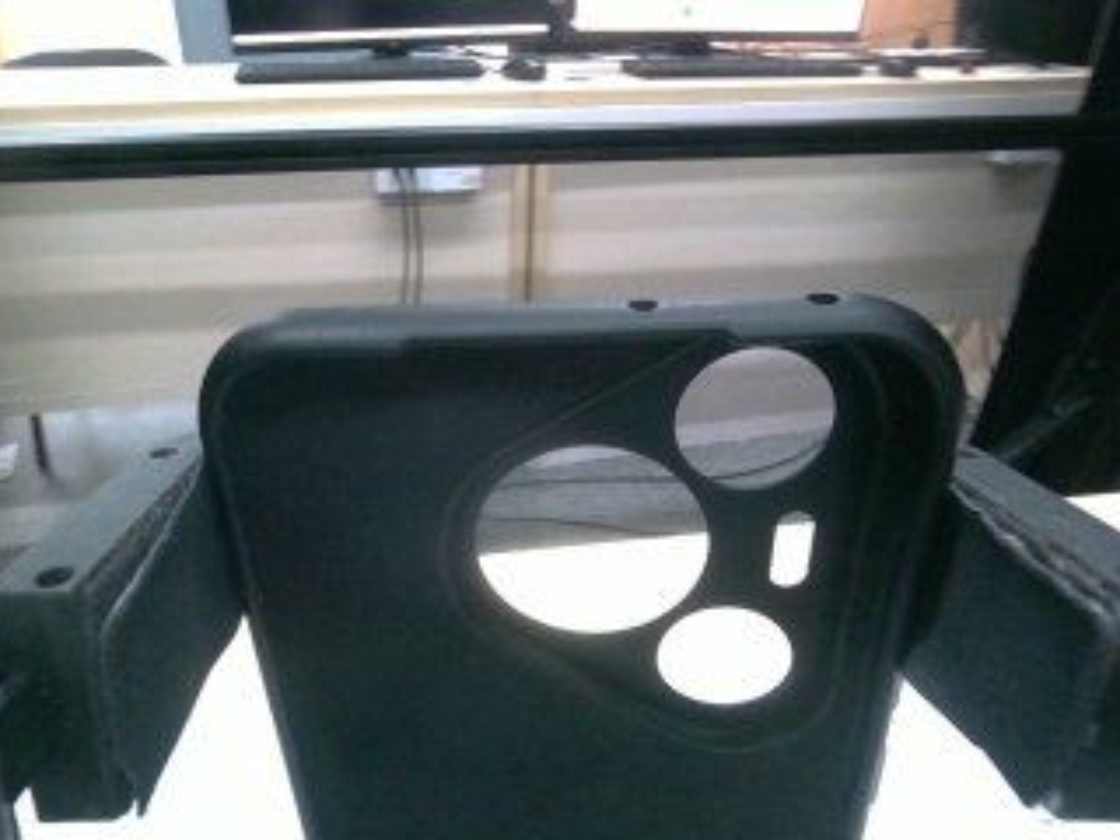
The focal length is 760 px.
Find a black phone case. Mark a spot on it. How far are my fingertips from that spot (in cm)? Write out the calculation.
Where the fingertips would meet: at (541, 470), depth ≈ 11.4 cm
Black phone case: at (477, 726), depth ≈ 9.3 cm
Forward = object depth − fingertip depth = 9.3 − 11.4 = -2.1 cm
Right of the fingertips ≈ -1.0 cm
Down from the fingertips ≈ 3.0 cm
Distance = √(forward² + right² + down²) = √((-2.1)² + (-1.0)² + 3.0²) = 3.8 cm
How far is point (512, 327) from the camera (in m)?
0.076
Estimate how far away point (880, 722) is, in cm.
8.8
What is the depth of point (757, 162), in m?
1.374
